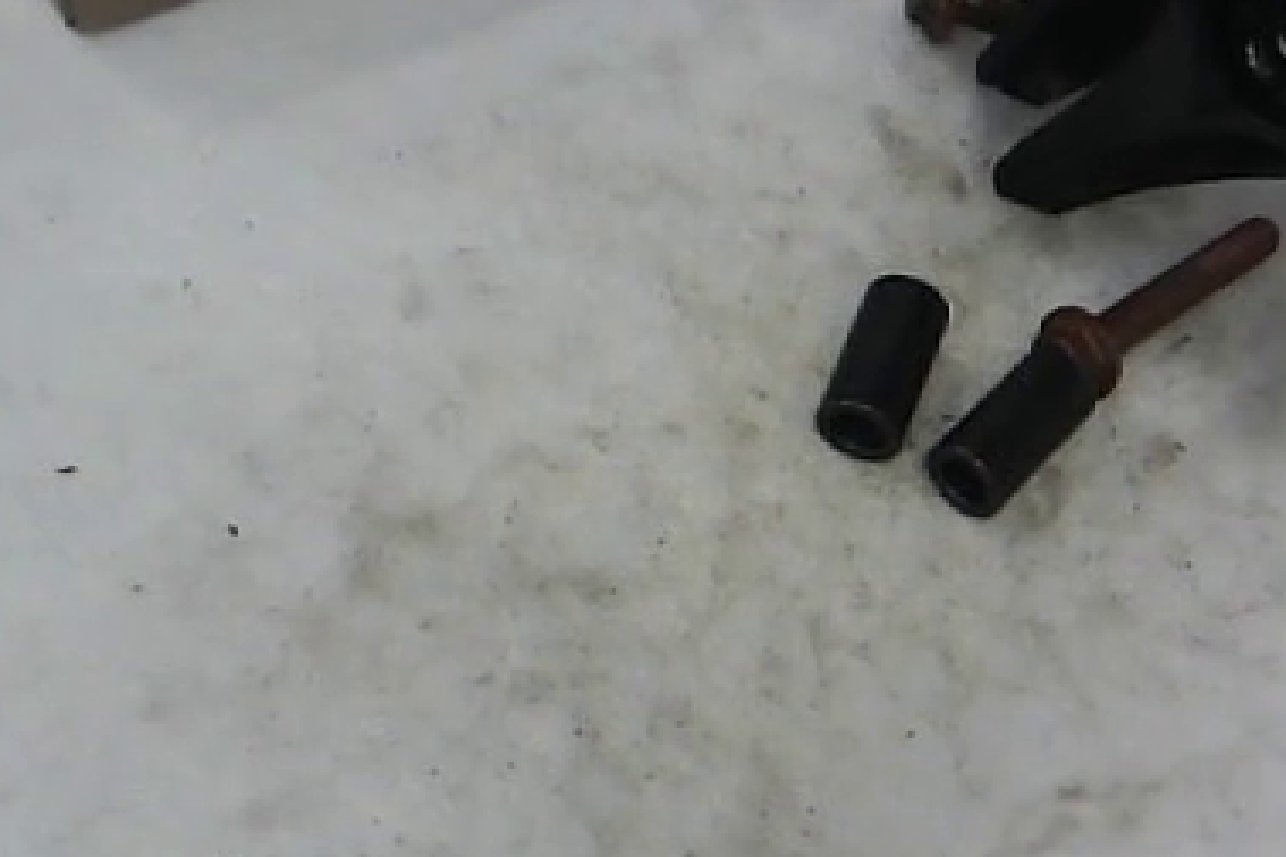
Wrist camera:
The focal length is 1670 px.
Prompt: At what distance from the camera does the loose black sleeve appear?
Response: 32 cm

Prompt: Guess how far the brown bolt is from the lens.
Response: 36 cm

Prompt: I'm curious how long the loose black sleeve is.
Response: 4 cm

